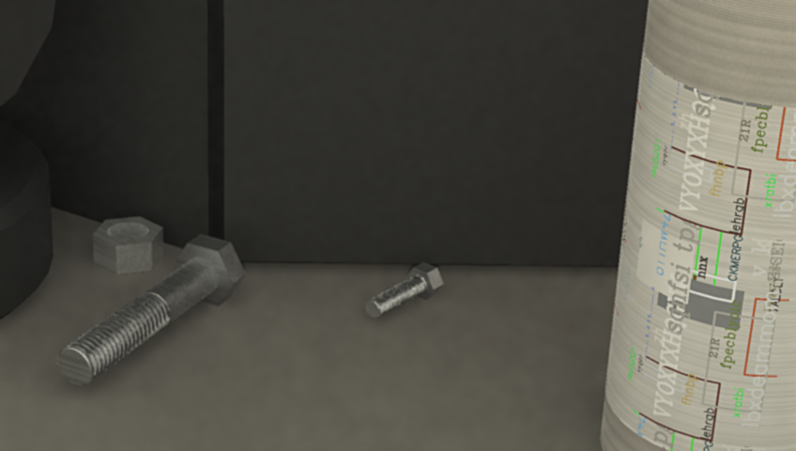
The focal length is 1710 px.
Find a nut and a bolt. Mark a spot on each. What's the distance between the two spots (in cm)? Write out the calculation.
Nut: at (128, 245), depth ≈ 53.0 cm
Bolt: at (412, 287), depth ≈ 52.1 cm
Difference in the image plane ≈ 8.9 cm
Depth difference = 53.0 − 52.1 = 0.9 cm
Straight-line distance = √(difference in the image plane² + depth difference²) = √(8.9² + 0.9²) = 8.9 cm
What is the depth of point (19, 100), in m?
0.565
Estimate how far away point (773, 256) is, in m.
0.398
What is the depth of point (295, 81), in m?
0.514
